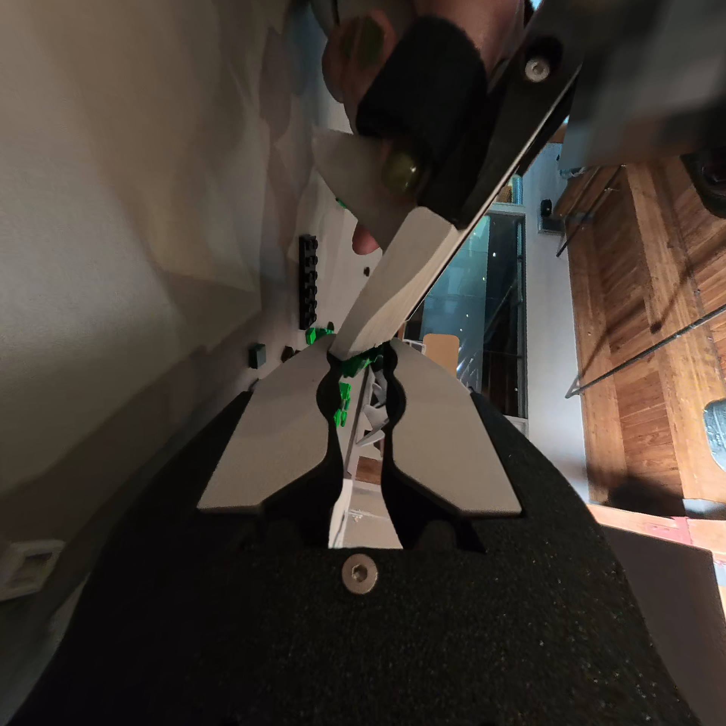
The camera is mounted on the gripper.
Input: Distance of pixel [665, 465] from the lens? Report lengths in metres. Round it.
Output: 2.99 metres
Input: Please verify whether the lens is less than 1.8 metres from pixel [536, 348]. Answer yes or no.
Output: no
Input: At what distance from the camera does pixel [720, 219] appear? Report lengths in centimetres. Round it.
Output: 286 centimetres
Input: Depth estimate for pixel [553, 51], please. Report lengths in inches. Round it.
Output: 3 inches
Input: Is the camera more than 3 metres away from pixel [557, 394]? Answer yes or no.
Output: yes
